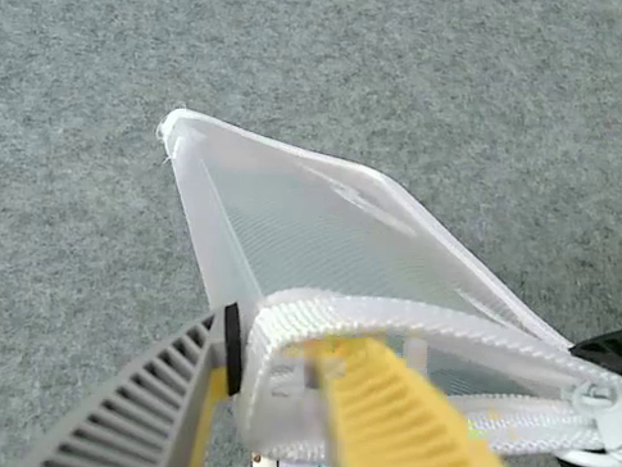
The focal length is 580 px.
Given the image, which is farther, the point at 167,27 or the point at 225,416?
the point at 167,27

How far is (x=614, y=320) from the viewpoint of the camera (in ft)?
1.064

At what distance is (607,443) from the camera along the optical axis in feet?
0.461

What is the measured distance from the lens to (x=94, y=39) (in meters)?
0.319

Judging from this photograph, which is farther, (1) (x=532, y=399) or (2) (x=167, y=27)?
(2) (x=167, y=27)

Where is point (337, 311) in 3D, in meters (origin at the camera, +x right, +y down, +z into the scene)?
(0.006, 0.016, 0.123)

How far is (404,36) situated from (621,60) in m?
0.154

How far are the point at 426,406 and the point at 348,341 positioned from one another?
0.024 m

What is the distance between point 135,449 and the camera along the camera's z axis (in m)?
0.084

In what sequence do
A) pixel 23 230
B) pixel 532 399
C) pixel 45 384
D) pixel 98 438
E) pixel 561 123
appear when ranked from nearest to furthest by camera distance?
pixel 98 438, pixel 532 399, pixel 45 384, pixel 23 230, pixel 561 123

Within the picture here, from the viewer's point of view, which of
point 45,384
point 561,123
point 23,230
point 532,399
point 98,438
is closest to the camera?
point 98,438

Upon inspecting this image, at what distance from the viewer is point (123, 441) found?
86mm

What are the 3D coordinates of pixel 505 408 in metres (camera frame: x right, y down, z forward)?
(0.045, 0.041, 0.140)

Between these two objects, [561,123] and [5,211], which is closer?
[5,211]

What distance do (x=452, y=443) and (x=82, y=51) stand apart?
29.8 centimetres

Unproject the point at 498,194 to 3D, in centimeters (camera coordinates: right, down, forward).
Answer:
(10.6, -2.2, 34.0)

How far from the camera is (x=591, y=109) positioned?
38.6cm

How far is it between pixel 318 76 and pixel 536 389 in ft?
0.810

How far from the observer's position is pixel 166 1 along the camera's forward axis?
0.342 metres

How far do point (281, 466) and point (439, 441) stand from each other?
0.173 metres

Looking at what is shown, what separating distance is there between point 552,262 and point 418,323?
23.0 cm

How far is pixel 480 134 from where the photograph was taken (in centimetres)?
35.6

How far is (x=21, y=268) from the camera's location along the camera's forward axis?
25.7 centimetres
